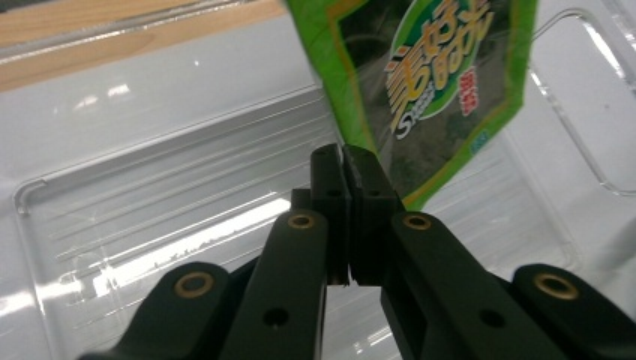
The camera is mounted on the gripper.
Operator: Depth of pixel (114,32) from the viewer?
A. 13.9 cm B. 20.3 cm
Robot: B. 20.3 cm
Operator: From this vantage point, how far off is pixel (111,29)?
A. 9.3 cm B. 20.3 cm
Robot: B. 20.3 cm
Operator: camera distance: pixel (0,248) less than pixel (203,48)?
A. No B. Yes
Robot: B. Yes
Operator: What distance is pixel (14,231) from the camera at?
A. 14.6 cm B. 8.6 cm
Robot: A. 14.6 cm
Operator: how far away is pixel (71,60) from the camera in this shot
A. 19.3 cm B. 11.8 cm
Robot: A. 19.3 cm
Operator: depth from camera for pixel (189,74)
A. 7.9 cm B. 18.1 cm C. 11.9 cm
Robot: B. 18.1 cm
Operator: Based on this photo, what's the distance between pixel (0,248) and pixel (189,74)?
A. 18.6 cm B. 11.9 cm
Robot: B. 11.9 cm
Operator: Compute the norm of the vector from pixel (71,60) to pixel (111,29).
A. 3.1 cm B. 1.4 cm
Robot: A. 3.1 cm
